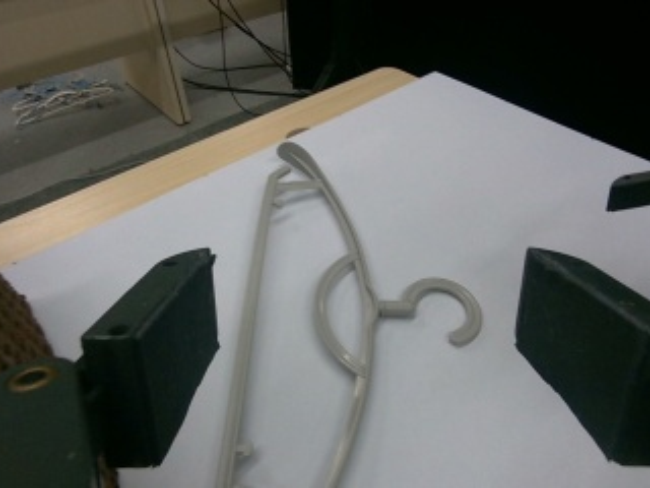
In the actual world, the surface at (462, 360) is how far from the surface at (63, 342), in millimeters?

~302 mm

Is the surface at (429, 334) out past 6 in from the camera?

yes

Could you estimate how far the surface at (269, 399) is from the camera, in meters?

~0.306 m

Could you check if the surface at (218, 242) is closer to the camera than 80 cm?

yes

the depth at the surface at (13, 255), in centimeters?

~42.1 cm

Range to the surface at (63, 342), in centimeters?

~33.6 cm

